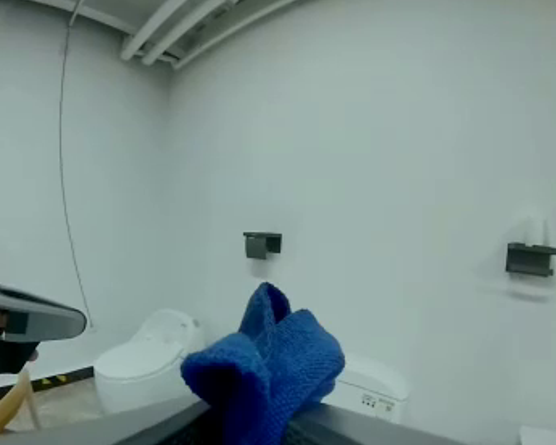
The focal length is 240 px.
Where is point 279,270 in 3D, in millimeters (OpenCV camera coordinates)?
(10, 233, 1195)

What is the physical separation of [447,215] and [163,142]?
1.931 metres

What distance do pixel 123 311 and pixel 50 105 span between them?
5.061 ft

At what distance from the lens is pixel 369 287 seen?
3.121 feet

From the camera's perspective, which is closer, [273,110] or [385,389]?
[385,389]

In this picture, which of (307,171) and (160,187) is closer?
(307,171)

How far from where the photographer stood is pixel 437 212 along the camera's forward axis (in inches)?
33.54

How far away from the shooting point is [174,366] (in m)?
0.994

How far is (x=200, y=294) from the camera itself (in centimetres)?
148.2

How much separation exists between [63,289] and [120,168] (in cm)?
93.5

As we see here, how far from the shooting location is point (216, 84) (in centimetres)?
158.8

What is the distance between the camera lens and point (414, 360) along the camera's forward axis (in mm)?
800

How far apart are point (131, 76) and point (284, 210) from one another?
1656 mm

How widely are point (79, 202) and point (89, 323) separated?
33.12 inches

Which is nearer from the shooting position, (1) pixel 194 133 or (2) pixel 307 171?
(2) pixel 307 171

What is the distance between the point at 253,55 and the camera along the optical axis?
4.700ft

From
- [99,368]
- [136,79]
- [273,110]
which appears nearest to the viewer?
[99,368]

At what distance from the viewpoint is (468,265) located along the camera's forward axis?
76.5cm

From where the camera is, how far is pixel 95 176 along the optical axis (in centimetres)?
143.4

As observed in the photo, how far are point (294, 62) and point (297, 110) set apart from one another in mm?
304

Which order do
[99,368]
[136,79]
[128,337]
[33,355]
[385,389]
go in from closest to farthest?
[33,355]
[385,389]
[99,368]
[128,337]
[136,79]

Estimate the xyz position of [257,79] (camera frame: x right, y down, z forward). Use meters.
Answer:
(-0.104, -0.842, 1.398)

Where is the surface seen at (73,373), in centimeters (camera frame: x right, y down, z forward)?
(-141.4, 97.7, 111.3)
